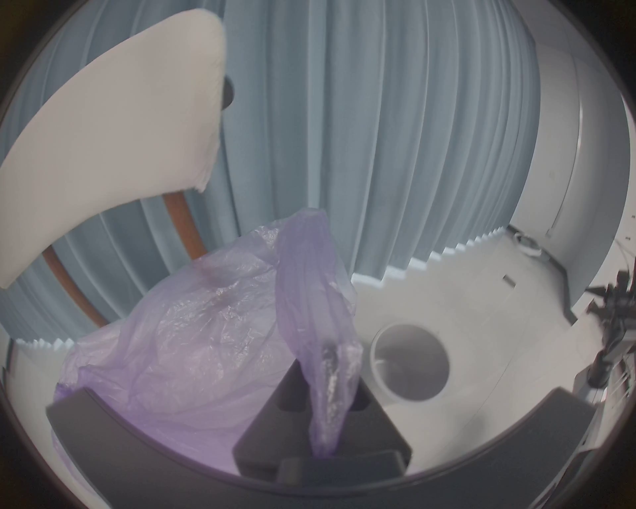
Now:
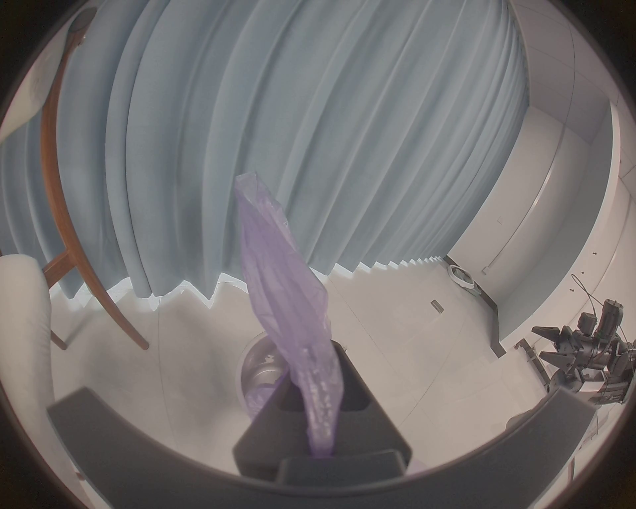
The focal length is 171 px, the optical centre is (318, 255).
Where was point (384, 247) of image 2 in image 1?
[450, 233]
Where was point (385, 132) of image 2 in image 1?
[433, 131]
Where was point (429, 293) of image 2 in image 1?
[499, 268]
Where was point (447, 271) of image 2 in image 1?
[512, 242]
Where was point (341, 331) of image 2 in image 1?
[427, 320]
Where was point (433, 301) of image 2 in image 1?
[505, 276]
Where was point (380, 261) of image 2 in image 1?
[448, 246]
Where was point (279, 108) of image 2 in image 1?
[350, 141]
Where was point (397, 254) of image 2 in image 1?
[463, 236]
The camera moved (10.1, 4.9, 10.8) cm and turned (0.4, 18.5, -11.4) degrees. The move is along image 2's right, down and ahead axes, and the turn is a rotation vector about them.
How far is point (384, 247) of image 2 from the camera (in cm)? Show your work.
In image 1: (450, 233)
Lens distortion: too large to triangulate
Depth ≈ 101.6 cm
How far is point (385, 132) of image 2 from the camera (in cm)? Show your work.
In image 1: (433, 131)
Lens distortion: too large to triangulate
Depth ≈ 49.2 cm
